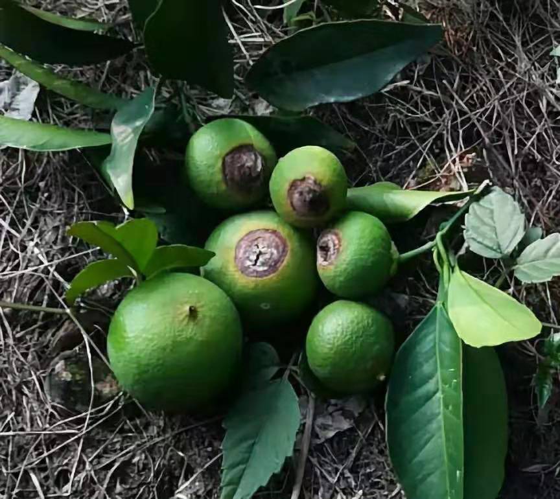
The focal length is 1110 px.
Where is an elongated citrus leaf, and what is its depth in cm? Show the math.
Pixel: (338, 62)
Opposite edges: (248, 83), (441, 33)
Apparent size = sqrt((441 - 248)**2 + (83 - 33)**2) = 199 px
Real size ~ 8.5 cm
Distance from the camera = focal length * real size / apparent size = 1110 * 8.5 / 199 = 47.4 cm
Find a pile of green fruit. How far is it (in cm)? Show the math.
Pixel: (258, 277)
Opposite edges: (139, 398), (347, 188)
Apparent size = sqrt((347 - 139)**2 + (398 - 188)**2) = 296 px
Real size ~ 11.7 cm
Distance from the camera = focal length * real size / apparent size = 1110 * 11.7 / 296 = 43.9 cm
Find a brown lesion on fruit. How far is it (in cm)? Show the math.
Pixel: (260, 253)
Opposite edges: (237, 267), (284, 238)
Apparent size = sqrt((284 - 237)**2 + (267 - 238)**2) = 55 px
Real size ~ 2.2 cm
Distance from the camera = focal length * real size / apparent size = 1110 * 2.2 / 55 = 44.4 cm
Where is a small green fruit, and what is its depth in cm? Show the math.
Pixel: (175, 342)
Opposite edges: (156, 408), (195, 276)
Apparent size = sqrt((195 - 156)**2 + (408 - 276)**2) = 138 px
Real size ~ 5.3 cm
Distance from the camera = focal length * real size / apparent size = 1110 * 5.3 / 138 = 42.6 cm
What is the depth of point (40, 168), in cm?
49.1
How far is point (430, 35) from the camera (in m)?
0.465
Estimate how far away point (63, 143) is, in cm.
45.6
